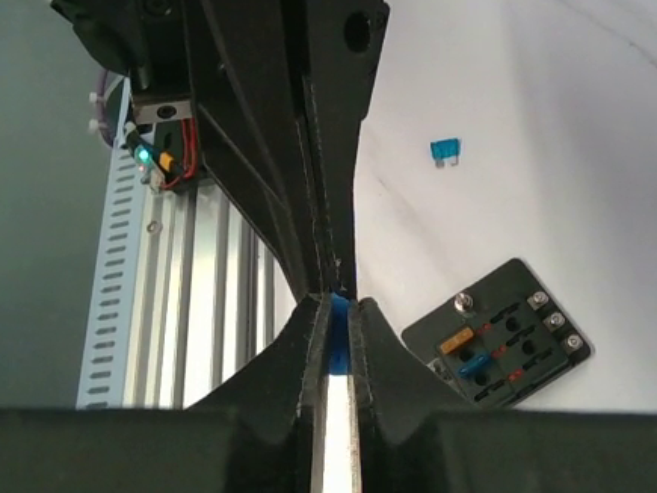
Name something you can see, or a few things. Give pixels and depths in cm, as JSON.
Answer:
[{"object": "fuse box", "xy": [505, 336], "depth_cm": 31.8}, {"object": "small blue fuse", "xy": [339, 316], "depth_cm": 13.0}]

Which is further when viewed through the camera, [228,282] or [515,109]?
[228,282]

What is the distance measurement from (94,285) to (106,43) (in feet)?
0.62

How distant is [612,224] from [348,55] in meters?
0.25

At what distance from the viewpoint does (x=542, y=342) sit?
1.015ft

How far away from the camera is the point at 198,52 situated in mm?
176

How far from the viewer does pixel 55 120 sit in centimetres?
60.6

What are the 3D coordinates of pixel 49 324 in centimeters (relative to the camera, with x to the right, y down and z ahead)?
(-22.6, 6.3, 48.8)

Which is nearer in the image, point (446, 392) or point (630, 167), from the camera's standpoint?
point (446, 392)

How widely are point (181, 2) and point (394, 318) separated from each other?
0.802ft

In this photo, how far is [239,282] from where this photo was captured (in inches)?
16.83

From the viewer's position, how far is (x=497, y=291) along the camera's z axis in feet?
1.13

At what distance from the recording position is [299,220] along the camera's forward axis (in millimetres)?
164

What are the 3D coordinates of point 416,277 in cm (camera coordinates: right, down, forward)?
(5.6, 1.9, 37.5)

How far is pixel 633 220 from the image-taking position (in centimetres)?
33.5

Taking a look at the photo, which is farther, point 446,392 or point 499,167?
point 499,167

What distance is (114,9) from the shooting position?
39.6cm

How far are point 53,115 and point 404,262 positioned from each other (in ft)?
1.40
